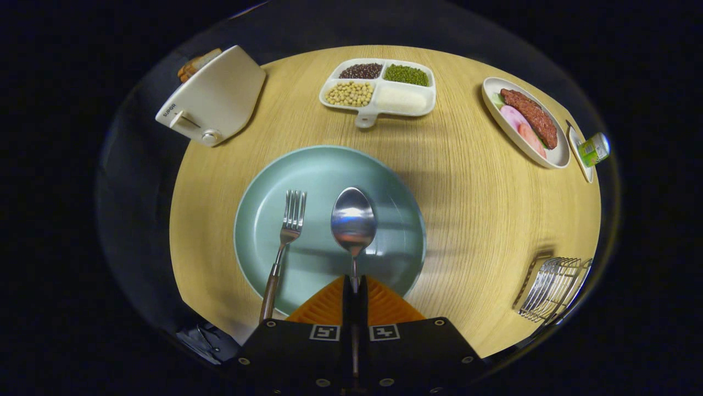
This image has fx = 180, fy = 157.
(1) distance from the fork at (291, 232) to the spoon at (353, 219)? No need to be exact.
Solution: 0.07 m.
(2) Figure out the depth difference between the spoon at (353, 219) and the closer point (313, 323)
No need to be exact.
Solution: 0.10 m.
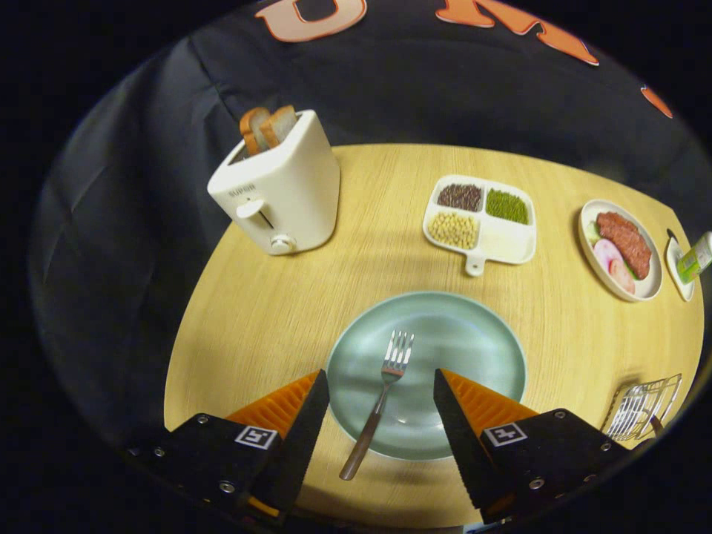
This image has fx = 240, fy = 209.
(3) distance from the green plate at (486, 348) to the wooden table at (256, 311)? No need to be exact.
Solution: 0.31 m.
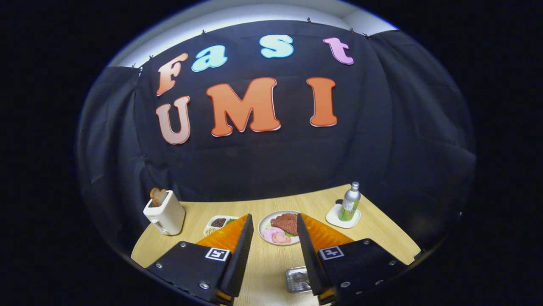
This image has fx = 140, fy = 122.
(4) distance from point (195, 205) to the small white square dish at (335, 217)? No need to be exact.
Solution: 0.75 m.
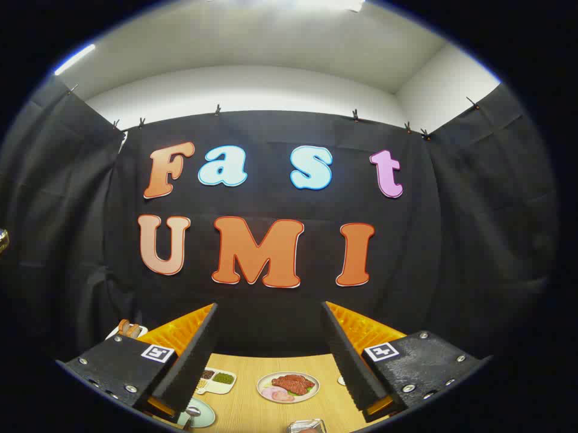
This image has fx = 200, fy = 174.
(5) distance from the black cloth wall at (267, 288) to point (221, 134)? No need to be exact.
Solution: 0.82 m.
